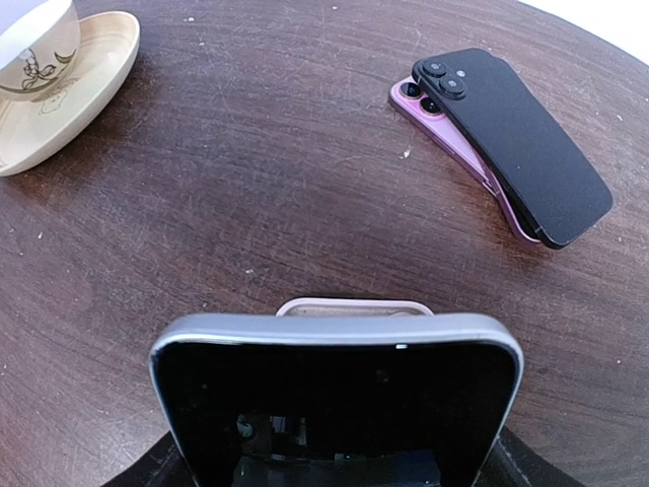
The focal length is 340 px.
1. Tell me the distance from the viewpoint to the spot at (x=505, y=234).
176 millimeters
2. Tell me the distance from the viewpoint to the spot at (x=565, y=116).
215 millimeters
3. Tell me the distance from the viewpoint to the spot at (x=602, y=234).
176 millimeters
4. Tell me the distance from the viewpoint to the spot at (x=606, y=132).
211 millimeters
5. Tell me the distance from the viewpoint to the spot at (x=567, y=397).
140 millimeters
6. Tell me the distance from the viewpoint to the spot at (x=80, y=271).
170 millimeters
